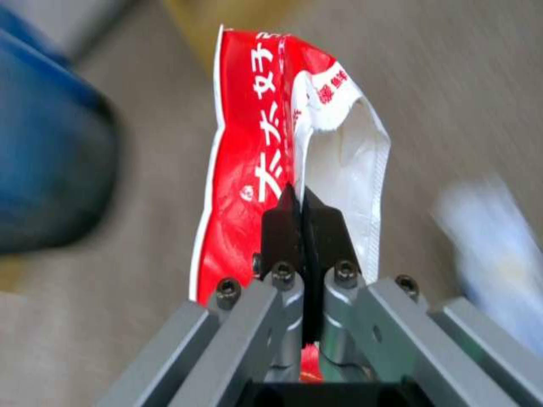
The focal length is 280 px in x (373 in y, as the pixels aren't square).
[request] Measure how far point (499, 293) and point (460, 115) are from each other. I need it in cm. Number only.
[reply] 21.0
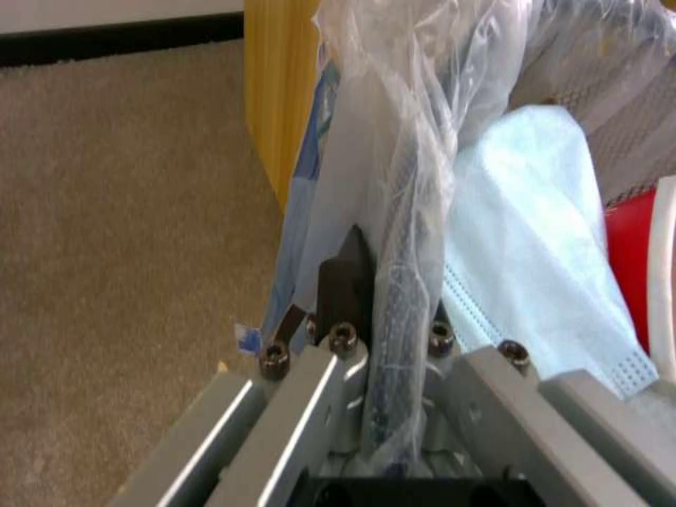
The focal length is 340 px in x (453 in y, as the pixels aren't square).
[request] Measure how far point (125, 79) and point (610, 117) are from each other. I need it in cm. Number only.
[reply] 86.4
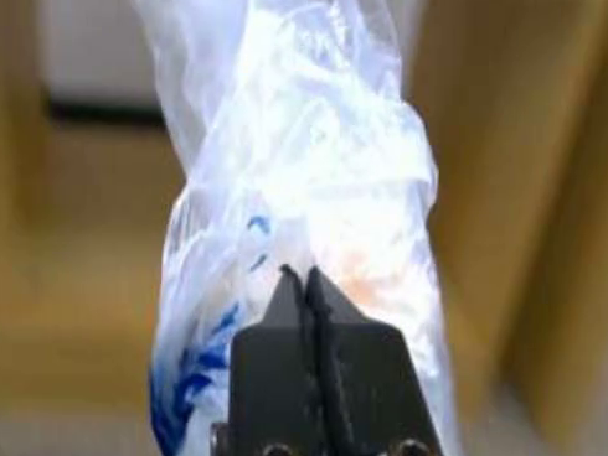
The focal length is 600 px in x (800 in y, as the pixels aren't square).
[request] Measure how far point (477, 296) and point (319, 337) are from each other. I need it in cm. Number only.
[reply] 66.1
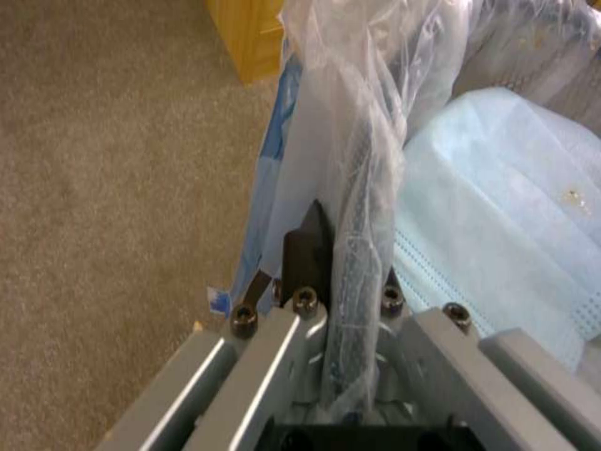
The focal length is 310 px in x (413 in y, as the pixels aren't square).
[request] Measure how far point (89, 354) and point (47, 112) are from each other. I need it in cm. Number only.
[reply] 29.1
